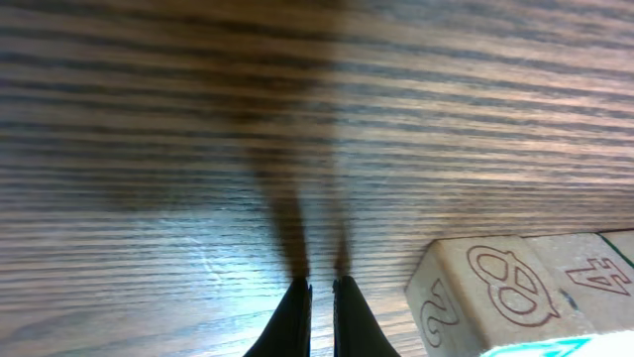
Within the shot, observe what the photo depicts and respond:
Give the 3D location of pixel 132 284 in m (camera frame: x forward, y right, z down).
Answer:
(0.083, -0.048, 0.027)

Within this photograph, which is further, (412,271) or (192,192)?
(412,271)

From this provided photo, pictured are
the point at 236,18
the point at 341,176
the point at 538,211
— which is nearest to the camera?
the point at 236,18

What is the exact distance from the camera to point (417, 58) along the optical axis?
55 mm

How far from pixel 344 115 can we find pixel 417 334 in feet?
0.376

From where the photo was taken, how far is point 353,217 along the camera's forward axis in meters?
0.080

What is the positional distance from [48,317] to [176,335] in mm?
35

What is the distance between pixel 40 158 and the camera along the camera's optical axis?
0.184 feet

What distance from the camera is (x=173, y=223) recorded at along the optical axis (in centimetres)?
7.1

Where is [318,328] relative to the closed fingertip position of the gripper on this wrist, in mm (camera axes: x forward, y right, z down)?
(22, 1, 21)

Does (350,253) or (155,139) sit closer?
(155,139)

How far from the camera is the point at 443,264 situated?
87 millimetres

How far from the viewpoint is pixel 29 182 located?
0.193ft

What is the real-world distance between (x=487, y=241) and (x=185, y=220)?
82 mm

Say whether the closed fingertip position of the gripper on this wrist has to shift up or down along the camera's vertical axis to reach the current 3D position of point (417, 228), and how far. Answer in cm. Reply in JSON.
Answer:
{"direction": "up", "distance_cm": 2.0}

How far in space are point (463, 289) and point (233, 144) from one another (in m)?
0.066

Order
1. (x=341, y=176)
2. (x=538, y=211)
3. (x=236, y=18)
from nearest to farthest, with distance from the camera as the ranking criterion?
(x=236, y=18) → (x=341, y=176) → (x=538, y=211)

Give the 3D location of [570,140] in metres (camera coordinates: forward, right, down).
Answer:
(0.074, 0.058, -0.009)

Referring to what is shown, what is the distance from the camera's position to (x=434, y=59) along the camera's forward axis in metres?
0.056

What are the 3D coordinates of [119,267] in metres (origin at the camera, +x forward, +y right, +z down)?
(0.078, -0.049, 0.021)

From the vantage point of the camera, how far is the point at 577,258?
9.5 centimetres

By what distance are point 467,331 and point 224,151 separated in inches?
2.75

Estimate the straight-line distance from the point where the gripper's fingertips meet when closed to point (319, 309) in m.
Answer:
0.016

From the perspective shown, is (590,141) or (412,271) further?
(412,271)

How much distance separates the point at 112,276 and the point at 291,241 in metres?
0.046

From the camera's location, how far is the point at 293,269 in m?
0.090

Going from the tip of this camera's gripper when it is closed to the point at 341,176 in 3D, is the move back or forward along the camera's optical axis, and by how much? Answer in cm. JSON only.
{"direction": "back", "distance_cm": 2.5}
